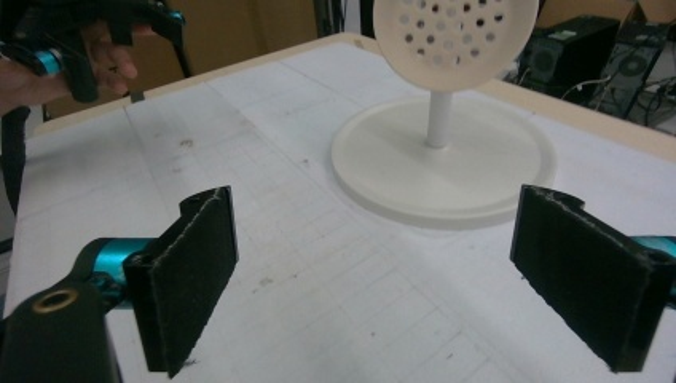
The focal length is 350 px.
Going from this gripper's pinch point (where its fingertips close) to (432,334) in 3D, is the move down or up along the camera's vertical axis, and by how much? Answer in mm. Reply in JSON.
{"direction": "down", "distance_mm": 78}

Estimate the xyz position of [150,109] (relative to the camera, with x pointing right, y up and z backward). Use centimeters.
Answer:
(-26.5, 11.6, -48.8)

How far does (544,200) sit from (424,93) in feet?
1.278

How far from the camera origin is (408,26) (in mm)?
239

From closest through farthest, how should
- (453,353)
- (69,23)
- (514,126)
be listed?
1. (453,353)
2. (69,23)
3. (514,126)

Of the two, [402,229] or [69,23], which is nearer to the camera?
[402,229]

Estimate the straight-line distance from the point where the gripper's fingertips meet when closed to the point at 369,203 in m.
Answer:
0.176

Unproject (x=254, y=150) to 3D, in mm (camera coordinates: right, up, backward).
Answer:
(-91, 44, -380)

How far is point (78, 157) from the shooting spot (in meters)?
0.406

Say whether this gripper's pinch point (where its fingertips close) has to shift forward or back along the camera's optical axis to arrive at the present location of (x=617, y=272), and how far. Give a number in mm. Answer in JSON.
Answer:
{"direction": "back", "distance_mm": 46}

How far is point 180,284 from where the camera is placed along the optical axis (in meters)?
0.070

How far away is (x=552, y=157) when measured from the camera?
305 mm

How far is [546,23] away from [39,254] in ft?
9.141

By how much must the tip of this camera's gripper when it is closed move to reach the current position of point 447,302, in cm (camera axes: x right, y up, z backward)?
(6.0, -6.4, -10.6)

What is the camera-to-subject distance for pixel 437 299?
0.724 feet

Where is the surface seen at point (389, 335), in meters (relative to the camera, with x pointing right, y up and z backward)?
(0.031, -0.086, -0.205)

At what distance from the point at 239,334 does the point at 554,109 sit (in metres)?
0.406

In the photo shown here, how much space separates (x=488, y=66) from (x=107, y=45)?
35.0 centimetres

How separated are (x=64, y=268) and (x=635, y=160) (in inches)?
19.33

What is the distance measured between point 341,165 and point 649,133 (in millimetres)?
315

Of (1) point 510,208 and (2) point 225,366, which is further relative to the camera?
(1) point 510,208

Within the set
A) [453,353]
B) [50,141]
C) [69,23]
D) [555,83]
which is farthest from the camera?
[555,83]

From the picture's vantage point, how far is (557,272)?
0.272 feet

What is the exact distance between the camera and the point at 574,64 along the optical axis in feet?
4.657

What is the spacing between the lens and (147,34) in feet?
1.083

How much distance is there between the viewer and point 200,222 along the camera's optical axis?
0.079m

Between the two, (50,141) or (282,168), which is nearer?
(282,168)
